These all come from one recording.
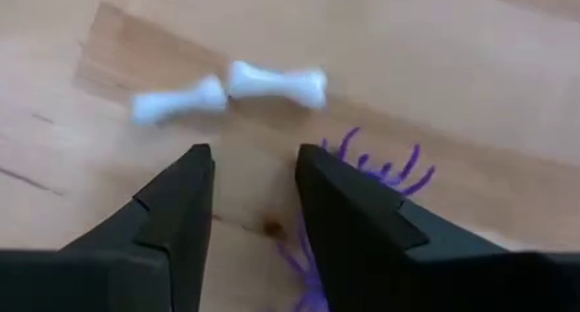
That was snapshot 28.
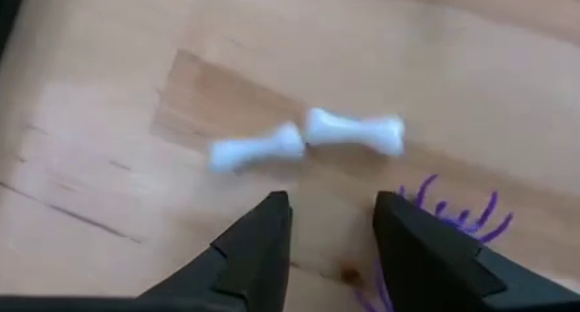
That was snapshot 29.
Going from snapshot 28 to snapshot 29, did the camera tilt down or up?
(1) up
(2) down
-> 1
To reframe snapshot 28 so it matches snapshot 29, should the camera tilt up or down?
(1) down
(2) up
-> 2
